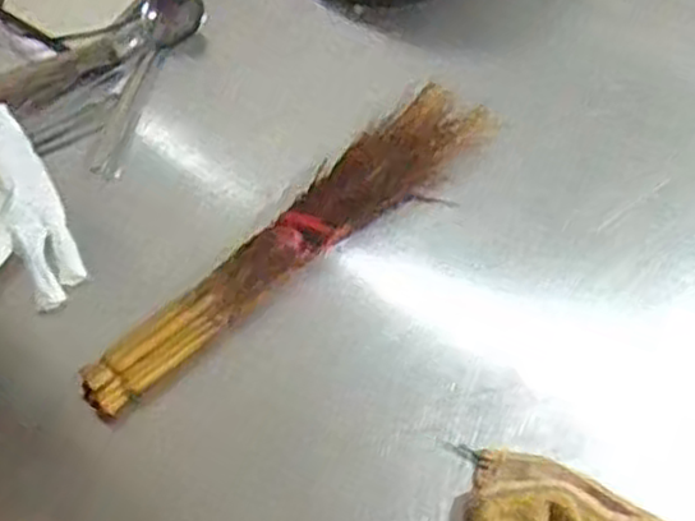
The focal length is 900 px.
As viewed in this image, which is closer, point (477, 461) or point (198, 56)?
point (477, 461)

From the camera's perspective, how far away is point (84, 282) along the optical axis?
643mm

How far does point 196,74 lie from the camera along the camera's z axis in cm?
72.1

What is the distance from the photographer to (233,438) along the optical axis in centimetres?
60.3

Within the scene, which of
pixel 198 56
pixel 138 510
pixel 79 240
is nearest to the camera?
pixel 138 510

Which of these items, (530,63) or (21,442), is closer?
(21,442)

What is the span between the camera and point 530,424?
609 mm

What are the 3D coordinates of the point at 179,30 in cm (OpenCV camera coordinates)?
(-13.7, -18.8, 73.2)

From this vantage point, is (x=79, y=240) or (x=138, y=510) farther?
(x=79, y=240)

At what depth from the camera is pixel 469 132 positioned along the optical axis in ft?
2.262

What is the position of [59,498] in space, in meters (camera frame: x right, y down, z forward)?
(-0.190, 0.157, 0.591)

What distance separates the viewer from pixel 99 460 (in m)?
0.599

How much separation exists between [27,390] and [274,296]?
0.178 metres

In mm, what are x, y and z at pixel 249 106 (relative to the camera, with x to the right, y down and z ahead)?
(-77, -122, 711)

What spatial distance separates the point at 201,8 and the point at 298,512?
41.1cm

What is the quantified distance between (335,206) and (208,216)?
0.316 ft

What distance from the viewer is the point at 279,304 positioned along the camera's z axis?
627 mm

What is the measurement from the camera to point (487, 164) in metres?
0.693

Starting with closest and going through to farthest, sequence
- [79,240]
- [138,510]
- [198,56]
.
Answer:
[138,510]
[79,240]
[198,56]

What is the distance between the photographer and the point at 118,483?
1.950ft

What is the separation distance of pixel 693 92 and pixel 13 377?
1.838 ft

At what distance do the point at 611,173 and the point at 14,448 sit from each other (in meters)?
0.485

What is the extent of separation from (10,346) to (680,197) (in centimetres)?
51.1
